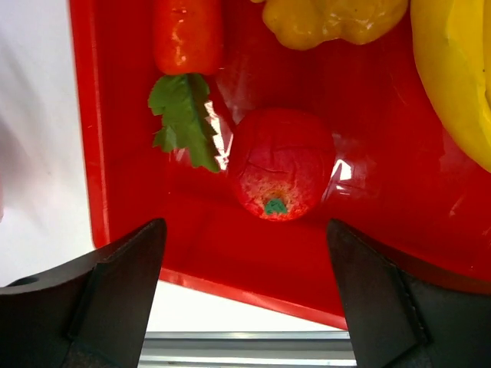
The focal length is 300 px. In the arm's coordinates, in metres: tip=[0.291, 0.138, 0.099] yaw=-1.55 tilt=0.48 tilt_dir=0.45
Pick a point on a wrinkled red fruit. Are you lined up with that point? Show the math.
Wrinkled red fruit: at (281, 153)
Going straight down, the gripper lands at: (252, 207)
Gap right in the picture: about 0.015 m
Gap up in the picture: about 0.031 m
Picture right, in the arm's axes = (cos(yaw), sin(yaw)) = (cos(-1.55), sin(-1.55)) = (0.021, -1.000)
Picture up, in the arm's axes = (-sin(yaw), cos(yaw)) = (1.000, 0.021)
Move = gap right * picture right + gap up * picture up = 0.015 * (0.021, -1.000) + 0.031 * (1.000, 0.021) = (0.031, -0.014) m
Target = tip + move = (0.291, 0.138) + (0.031, -0.014) = (0.322, 0.124) m
Distance to move = sqrt(0.031^2 + (-0.014)^2) = 0.034 m
Lined up (within 0.02 m)? 0.034 >= 0.02, so no
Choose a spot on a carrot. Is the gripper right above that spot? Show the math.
Carrot: at (188, 26)
Going straight down, the gripper lands at: (252, 207)
Gap right in the picture: about -0.038 m
Gap up in the picture: about 0.092 m
Picture right, in the arm's axes = (cos(yaw), sin(yaw)) = (cos(-1.55), sin(-1.55)) = (0.021, -1.000)
Picture up, in the arm's axes = (-sin(yaw), cos(yaw)) = (1.000, 0.021)
Move = gap right * picture right + gap up * picture up = -0.038 * (0.021, -1.000) + 0.092 * (1.000, 0.021) = (0.091, 0.040) m
Target = tip + move = (0.291, 0.138) + (0.091, 0.040) = (0.382, 0.178) m
Distance to move = sqrt(0.091^2 + 0.040^2) = 0.099 m
Lined up (within 0.02 m)? 0.099 >= 0.02, so no
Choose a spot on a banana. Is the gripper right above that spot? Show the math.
Banana: at (450, 28)
Going straight down, the gripper lands at: (252, 207)
Gap right in the picture: about 0.080 m
Gap up in the picture: about 0.087 m
Picture right, in the arm's axes = (cos(yaw), sin(yaw)) = (cos(-1.55), sin(-1.55)) = (0.021, -1.000)
Picture up, in the arm's axes = (-sin(yaw), cos(yaw)) = (1.000, 0.021)
Move = gap right * picture right + gap up * picture up = 0.080 * (0.021, -1.000) + 0.087 * (1.000, 0.021) = (0.089, -0.078) m
Target = tip + move = (0.291, 0.138) + (0.089, -0.078) = (0.380, 0.060) m
Distance to move = sqrt(0.089^2 + (-0.078)^2) = 0.118 m
Lined up (within 0.02 m)? 0.118 >= 0.02, so no
